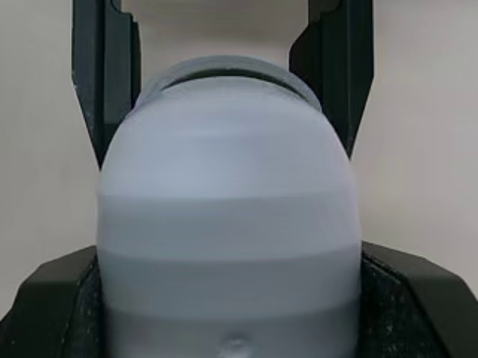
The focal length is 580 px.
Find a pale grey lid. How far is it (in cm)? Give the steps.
Location: (227, 296)
Opposite edges: (99, 261), (361, 261)
Size in pixels = 361 − 99 = 262 px
Physical size ≈ 3.9 cm
Depth = focal length × physical size / size in pixels = 580 × 3.9 / 262 = 8.6 cm
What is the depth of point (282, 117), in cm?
8.5
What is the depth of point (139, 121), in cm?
8.9
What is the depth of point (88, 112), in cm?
13.7
